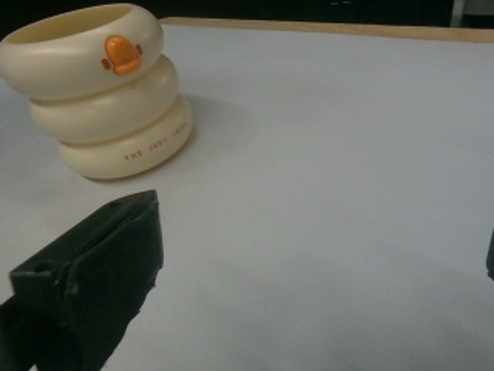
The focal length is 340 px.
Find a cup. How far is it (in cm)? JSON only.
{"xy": [82, 61], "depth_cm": 19.0}
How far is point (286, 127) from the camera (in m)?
0.269
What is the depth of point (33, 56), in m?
0.187
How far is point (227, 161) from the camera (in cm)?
24.7
